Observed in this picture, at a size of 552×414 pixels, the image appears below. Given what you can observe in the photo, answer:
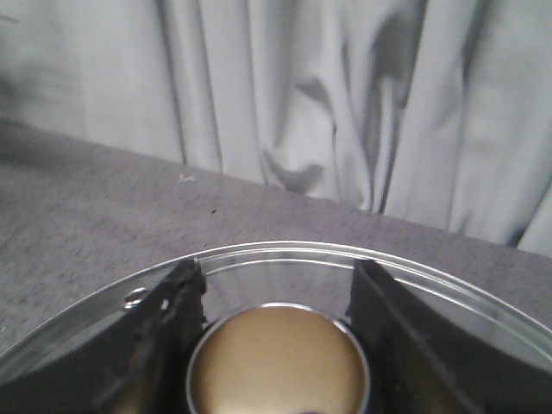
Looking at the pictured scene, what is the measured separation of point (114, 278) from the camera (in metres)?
0.440

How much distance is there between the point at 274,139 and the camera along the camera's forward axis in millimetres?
544

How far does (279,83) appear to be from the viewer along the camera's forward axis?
19.94 inches

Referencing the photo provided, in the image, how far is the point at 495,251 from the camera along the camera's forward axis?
0.513 m

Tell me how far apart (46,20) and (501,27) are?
0.581 m

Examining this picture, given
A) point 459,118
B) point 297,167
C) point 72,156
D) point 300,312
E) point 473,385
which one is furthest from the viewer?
point 72,156

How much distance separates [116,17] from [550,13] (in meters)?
0.487

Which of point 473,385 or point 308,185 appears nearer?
point 473,385

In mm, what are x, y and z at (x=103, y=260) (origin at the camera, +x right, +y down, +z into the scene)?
(-186, 76, 461)

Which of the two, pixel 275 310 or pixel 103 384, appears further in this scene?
pixel 275 310

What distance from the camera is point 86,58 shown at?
0.611 meters

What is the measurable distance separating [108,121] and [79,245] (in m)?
0.245

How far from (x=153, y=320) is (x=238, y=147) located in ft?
1.591

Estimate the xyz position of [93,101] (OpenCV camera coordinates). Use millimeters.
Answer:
(-276, -134, 647)

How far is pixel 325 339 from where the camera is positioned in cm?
10.3

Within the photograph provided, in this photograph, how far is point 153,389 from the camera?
3.38 inches

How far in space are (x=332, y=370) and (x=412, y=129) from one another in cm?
41.2

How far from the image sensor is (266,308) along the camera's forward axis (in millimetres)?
111

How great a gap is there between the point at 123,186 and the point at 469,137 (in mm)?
443

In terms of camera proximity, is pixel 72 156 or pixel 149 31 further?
pixel 72 156

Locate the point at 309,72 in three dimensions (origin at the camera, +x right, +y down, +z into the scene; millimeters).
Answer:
(40, -143, 517)

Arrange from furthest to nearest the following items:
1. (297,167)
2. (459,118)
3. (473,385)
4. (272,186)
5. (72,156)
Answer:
1. (72,156)
2. (272,186)
3. (297,167)
4. (459,118)
5. (473,385)

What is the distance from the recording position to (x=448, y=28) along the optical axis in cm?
40.9
